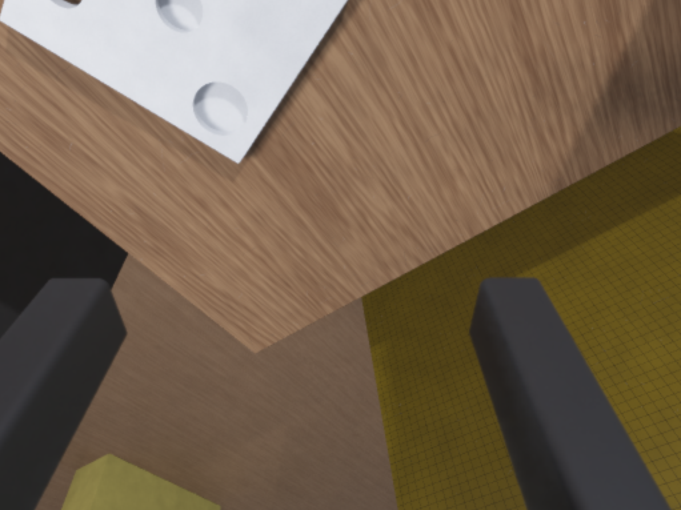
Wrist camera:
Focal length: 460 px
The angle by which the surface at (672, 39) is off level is 0 deg.
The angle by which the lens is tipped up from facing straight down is 37 deg.
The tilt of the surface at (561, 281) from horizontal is 90 deg.
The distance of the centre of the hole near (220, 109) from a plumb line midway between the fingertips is 47 millimetres.
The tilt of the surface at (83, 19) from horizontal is 0 deg.
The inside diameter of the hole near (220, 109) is 31 millimetres.
